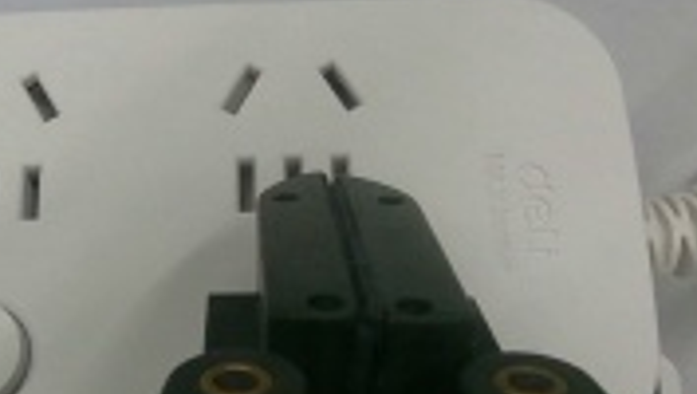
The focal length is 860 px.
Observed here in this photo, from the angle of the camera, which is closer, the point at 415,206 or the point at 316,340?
the point at 316,340

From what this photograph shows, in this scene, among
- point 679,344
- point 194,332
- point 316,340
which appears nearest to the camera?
point 316,340

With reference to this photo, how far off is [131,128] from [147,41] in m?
0.014

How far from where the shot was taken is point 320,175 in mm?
119

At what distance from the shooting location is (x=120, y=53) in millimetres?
126

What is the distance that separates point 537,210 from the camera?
119 mm

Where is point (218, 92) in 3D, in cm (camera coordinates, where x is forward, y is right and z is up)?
(12.4, -1.9, 1.5)

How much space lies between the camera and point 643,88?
162 millimetres

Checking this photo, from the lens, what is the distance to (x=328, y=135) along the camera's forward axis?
122 mm

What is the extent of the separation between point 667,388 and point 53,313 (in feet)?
0.300

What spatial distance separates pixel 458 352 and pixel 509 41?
0.201ft

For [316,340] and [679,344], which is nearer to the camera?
[316,340]

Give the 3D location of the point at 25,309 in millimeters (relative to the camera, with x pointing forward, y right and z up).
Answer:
(110, -43, -15)

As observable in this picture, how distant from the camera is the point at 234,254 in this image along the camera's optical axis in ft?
0.376

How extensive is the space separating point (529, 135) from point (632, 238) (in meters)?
0.020

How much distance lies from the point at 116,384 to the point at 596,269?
2.55 inches

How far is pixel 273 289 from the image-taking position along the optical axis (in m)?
0.084

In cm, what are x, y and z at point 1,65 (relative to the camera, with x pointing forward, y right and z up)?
(12.5, -5.1, 2.0)

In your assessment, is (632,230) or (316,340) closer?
(316,340)

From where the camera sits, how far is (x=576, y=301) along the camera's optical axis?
0.374ft

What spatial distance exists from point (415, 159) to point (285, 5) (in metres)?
0.031

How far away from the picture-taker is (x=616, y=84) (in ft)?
0.417

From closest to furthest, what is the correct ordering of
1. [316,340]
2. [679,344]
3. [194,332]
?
[316,340], [194,332], [679,344]
